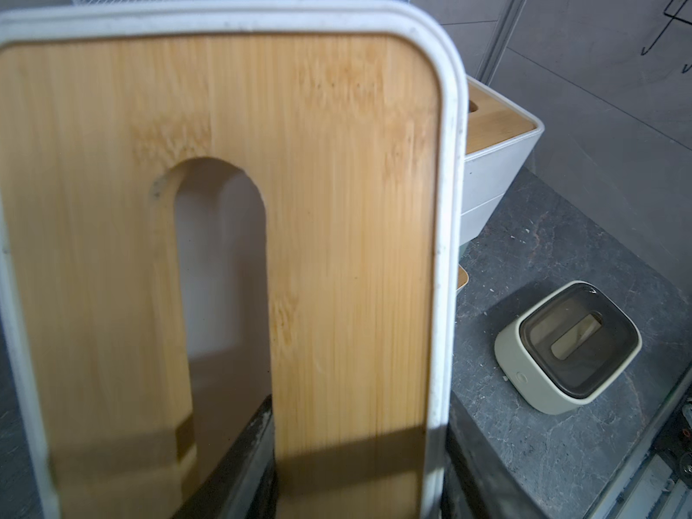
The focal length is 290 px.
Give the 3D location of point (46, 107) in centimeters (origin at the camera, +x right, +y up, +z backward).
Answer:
(-7.5, 3.6, -7.5)

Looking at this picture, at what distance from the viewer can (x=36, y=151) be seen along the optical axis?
0.08m

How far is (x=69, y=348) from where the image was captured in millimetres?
89

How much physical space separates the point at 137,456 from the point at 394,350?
0.274ft

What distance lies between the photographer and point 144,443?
0.302ft

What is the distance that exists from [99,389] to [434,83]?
0.12 metres

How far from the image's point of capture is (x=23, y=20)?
7.1 centimetres

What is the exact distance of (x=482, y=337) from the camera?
46.0 cm

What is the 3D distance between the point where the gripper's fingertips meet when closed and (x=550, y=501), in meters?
0.41

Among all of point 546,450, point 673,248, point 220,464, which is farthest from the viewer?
point 673,248

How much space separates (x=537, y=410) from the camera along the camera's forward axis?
1.328 feet

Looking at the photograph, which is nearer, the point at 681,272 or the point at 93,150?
the point at 93,150

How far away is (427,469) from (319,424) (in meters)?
0.03

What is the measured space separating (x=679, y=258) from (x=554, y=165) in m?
0.32

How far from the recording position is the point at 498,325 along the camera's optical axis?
1.559ft

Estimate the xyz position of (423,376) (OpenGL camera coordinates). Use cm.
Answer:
(2.2, -3.1, -8.3)

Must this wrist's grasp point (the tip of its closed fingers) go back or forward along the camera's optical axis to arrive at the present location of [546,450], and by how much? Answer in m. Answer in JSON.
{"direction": "forward", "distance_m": 0.281}

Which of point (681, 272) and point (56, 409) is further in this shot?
point (681, 272)

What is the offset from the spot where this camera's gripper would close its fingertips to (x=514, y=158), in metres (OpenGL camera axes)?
(0.134, 0.125, -0.132)

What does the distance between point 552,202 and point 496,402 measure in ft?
1.68

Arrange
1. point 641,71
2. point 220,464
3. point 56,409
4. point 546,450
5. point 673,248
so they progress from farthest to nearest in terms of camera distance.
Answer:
point 673,248 > point 641,71 > point 546,450 > point 56,409 > point 220,464

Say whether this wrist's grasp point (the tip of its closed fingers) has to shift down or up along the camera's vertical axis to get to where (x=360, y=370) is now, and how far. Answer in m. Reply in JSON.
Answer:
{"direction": "up", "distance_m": 0.018}

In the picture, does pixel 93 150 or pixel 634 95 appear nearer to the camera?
pixel 93 150

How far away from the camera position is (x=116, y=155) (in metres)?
0.08

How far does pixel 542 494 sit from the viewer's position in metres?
0.35

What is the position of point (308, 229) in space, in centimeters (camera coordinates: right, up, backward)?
(-1.0, 0.7, -7.5)

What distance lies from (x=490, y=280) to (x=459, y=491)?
1.665 ft
